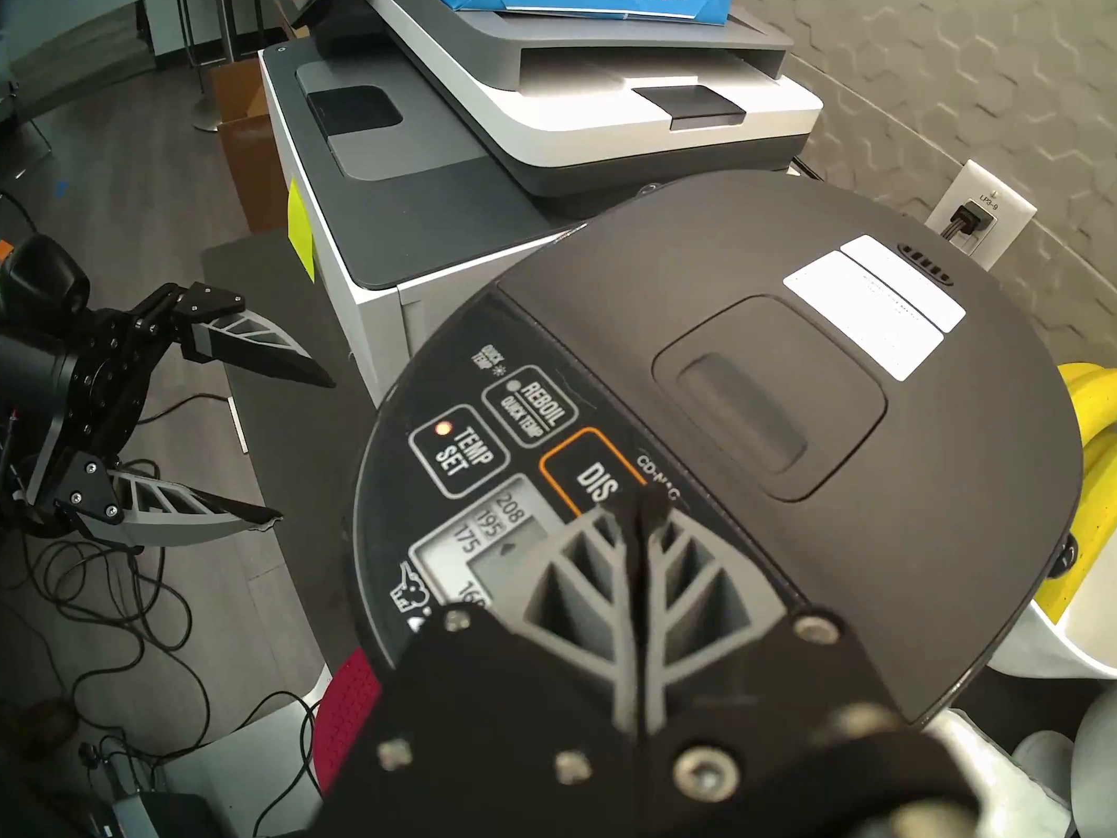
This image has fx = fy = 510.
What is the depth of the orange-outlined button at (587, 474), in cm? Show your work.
True size ≈ 1.8 cm
Endpoints: (559, 495), (619, 451)
Size in pixels = √((619 − 559)² + (495 − 451)²) = 74 px
Distance = focal length × true size / size in pixels = 510 × 1.8 / 74 = 12.4 cm
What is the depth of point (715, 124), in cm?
34.1
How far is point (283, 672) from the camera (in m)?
0.974
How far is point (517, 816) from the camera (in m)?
0.046
